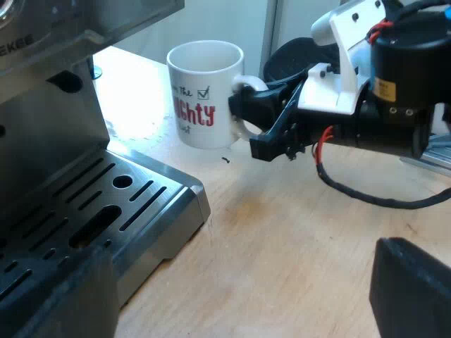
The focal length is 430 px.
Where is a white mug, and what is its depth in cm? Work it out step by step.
Position in the image: (206, 109)
Endpoints: (212, 40), (227, 146)
Apparent size = sqrt((227 - 212)**2 + (146 - 40)**2) = 107 px
True size ~ 11.8 cm
Distance = focal length * true size / apparent size = 430 * 11.8 / 107 = 47.4 cm
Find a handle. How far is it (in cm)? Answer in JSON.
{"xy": [254, 82], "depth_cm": 42.6}
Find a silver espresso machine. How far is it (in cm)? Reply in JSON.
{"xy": [93, 215], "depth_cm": 38.4}
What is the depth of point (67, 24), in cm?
22.5
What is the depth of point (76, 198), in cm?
39.8
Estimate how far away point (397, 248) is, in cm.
10.7
